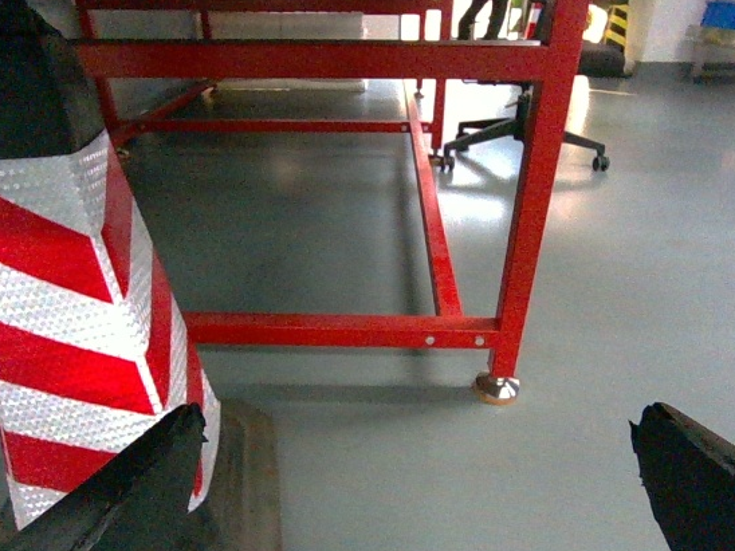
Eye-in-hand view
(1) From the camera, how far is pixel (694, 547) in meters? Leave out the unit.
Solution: 0.083
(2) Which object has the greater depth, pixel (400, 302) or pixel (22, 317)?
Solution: pixel (400, 302)
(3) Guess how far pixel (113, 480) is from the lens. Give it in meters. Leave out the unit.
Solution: 0.074
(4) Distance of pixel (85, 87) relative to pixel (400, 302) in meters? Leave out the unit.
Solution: 0.831
